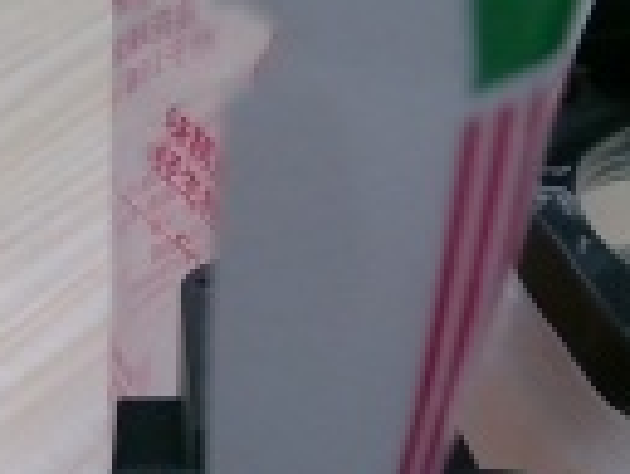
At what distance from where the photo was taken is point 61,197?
30.9cm

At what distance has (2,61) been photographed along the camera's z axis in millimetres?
360

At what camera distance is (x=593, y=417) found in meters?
0.18

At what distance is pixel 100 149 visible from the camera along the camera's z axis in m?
0.33

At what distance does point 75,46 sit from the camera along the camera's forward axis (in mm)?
371

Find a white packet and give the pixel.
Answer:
(363,222)

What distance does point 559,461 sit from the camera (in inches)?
7.73

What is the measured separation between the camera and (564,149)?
0.672ft

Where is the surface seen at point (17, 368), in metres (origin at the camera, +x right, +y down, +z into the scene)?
(-0.075, 0.033, 0.258)

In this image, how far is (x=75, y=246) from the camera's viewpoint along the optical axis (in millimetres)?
293
